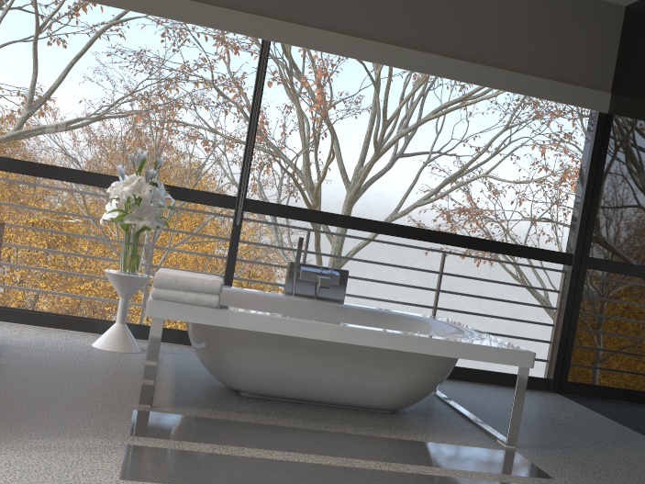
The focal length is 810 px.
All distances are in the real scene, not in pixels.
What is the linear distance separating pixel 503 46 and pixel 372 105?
1344cm

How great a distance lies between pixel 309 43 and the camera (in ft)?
18.8

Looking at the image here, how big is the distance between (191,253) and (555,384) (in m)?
4.35

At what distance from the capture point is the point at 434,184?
7.79 metres

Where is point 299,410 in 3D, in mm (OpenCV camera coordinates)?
(-119, 878, 4236)

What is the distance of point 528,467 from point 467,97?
1619 cm

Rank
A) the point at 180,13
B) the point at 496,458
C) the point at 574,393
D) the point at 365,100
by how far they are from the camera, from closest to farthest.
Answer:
the point at 496,458, the point at 180,13, the point at 574,393, the point at 365,100

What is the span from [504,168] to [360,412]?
4324 mm

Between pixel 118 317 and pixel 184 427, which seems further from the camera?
pixel 118 317

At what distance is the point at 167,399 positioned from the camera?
13.1 feet

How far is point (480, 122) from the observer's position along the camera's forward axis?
8061 millimetres

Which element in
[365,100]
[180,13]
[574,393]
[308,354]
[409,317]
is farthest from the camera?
[365,100]

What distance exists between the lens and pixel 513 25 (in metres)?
6.00

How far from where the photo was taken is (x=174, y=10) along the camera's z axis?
5.56 metres

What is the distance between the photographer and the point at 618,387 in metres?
5.40

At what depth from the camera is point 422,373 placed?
14.1 ft

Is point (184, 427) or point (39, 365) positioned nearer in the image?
point (184, 427)

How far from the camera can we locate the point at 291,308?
5.03m

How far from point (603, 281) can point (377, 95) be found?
12428mm

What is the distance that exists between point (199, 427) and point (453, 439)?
1337 mm

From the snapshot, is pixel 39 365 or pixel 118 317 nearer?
pixel 39 365

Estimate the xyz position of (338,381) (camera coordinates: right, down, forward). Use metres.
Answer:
(0.08, 0.73, 4.26)

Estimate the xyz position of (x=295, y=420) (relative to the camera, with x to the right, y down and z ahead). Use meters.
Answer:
(-0.13, 0.88, 4.00)
